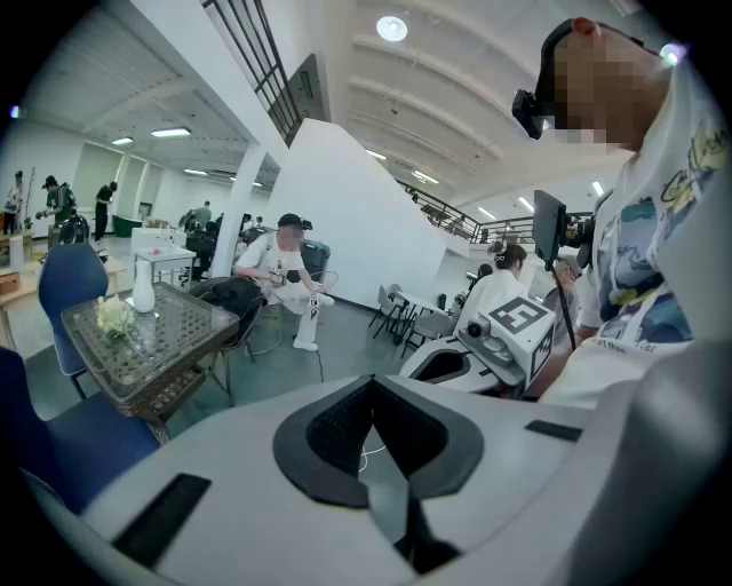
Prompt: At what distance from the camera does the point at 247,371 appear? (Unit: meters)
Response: Depth: 1.22 meters.

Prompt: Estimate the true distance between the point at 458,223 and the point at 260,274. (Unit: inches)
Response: approx 246 inches

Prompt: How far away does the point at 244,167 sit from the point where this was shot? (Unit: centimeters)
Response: I'd say 211 centimeters.

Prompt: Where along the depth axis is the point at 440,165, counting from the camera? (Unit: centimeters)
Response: It's about 582 centimeters away.

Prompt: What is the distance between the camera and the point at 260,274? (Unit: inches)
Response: Around 48 inches.

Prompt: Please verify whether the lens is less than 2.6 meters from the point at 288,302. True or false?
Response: True.

